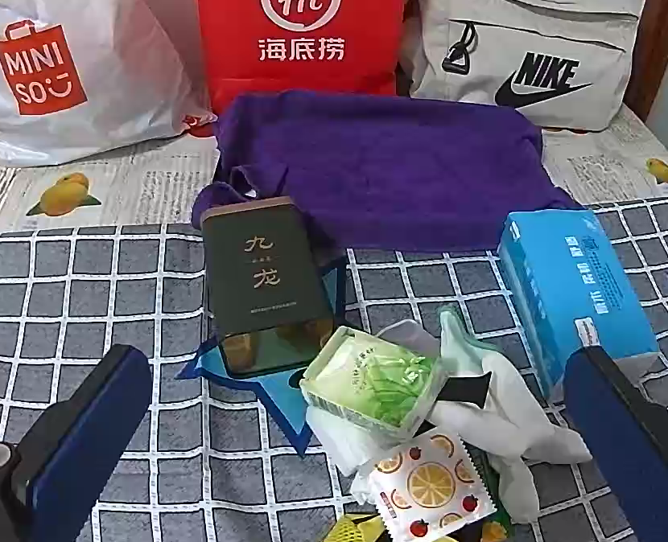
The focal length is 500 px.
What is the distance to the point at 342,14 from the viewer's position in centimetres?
47.9

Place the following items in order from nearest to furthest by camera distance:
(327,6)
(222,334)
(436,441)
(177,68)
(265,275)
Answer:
(436,441)
(222,334)
(265,275)
(327,6)
(177,68)

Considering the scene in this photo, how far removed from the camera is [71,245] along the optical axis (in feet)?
1.326

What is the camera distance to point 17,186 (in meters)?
0.476

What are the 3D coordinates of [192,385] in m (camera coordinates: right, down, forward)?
(-0.102, 0.085, 0.345)

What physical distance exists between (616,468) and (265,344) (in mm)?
269

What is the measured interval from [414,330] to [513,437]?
0.127m

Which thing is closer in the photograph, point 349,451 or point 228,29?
point 349,451

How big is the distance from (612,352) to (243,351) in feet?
0.848

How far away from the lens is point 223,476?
30.2cm

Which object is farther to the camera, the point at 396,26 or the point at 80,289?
the point at 396,26

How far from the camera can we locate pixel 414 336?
0.374 meters

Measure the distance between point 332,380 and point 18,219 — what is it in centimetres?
38.4

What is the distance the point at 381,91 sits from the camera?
0.555m

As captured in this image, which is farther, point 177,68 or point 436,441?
point 177,68

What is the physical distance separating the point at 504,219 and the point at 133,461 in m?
0.359

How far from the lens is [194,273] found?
409 mm

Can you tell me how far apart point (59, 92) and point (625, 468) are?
1.686 feet

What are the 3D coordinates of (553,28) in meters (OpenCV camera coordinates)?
(0.275, -0.298, 0.521)

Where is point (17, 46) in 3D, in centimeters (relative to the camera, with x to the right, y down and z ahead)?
(-30.6, -20.1, 36.3)

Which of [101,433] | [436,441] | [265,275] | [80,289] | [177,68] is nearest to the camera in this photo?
[101,433]

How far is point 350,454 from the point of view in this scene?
0.963 ft

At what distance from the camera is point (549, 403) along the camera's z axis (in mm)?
345
